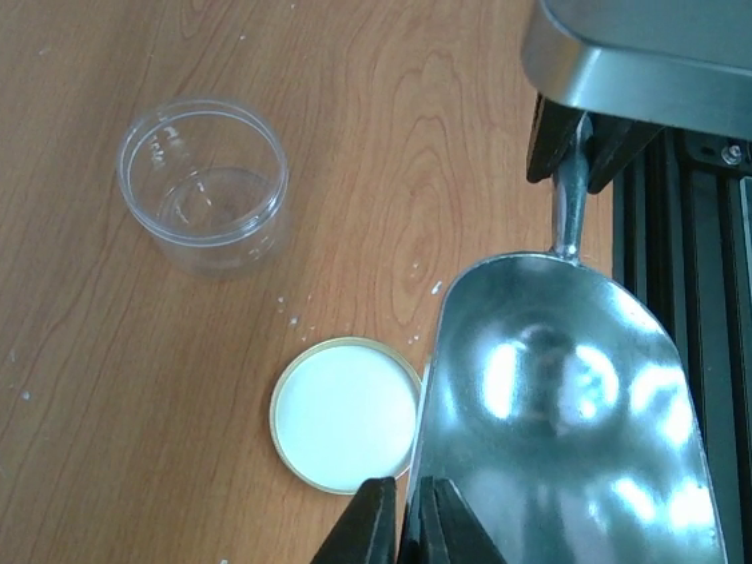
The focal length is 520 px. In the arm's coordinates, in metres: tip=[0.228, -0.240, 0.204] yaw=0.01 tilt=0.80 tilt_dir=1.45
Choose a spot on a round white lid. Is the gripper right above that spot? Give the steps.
Round white lid: at (346, 397)
Going straight down, the gripper lands at: (360, 514)
Error right in the picture ≈ -0.009 m
Error up in the picture ≈ 0.062 m
Picture right, in the arm's axes = (cos(yaw), sin(yaw)) = (cos(0.01), sin(0.01)) = (1.000, 0.010)
Picture up, in the arm's axes = (-sin(yaw), cos(yaw)) = (-0.010, 1.000)
Move = error right · picture right + error up · picture up = -0.009 · (1.000, 0.010) + 0.062 · (-0.010, 1.000) = (-0.010, 0.062) m
New position = tip + move = (0.228, -0.240) + (-0.010, 0.062) = (0.218, -0.178) m
Distance to move = √((-0.010)² + 0.062²) = 0.063 m
Lined up (within 0.02 m)? 0.063 ≥ 0.02, so no
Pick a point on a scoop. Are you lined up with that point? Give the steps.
Scoop: at (557, 420)
Going straight down, the gripper lands at: (360, 514)
Error right in the picture ≈ 0.047 m
Error up in the picture ≈ 0.025 m
Picture right, in the arm's axes = (cos(yaw), sin(yaw)) = (cos(0.01), sin(0.01)) = (1.000, 0.010)
Picture up, in the arm's axes = (-sin(yaw), cos(yaw)) = (-0.010, 1.000)
Move = error right · picture right + error up · picture up = 0.047 · (1.000, 0.010) + 0.025 · (-0.010, 1.000) = (0.047, 0.025) m
New position = tip + move = (0.228, -0.240) + (0.047, 0.025) = (0.275, -0.215) m
Distance to move = √(0.047² + 0.025²) = 0.053 m
Lined up (within 0.02 m)? 0.053 ≥ 0.02, so no
